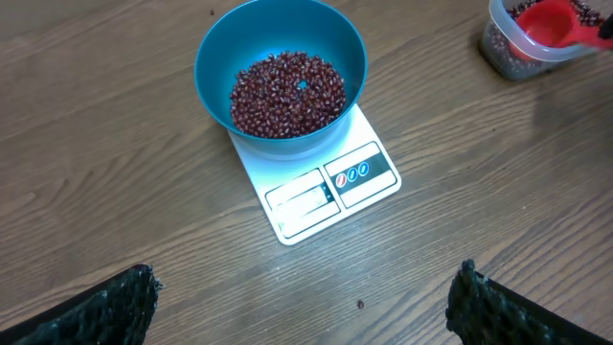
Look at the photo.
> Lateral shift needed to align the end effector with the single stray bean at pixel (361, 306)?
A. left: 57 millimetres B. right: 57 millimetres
B
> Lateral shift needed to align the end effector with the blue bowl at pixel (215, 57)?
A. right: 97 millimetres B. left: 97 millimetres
B
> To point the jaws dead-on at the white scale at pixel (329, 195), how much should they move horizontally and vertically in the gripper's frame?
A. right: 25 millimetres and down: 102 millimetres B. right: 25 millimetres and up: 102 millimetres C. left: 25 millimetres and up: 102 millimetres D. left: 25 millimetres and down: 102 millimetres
A
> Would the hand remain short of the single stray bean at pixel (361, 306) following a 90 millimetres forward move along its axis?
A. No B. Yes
B
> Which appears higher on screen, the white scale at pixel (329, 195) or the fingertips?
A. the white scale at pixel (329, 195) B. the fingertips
A
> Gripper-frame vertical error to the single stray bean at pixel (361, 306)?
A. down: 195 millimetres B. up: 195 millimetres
A
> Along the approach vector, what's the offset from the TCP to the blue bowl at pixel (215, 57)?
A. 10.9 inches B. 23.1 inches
A
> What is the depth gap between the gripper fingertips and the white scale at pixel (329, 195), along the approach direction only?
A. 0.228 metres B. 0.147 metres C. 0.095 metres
A
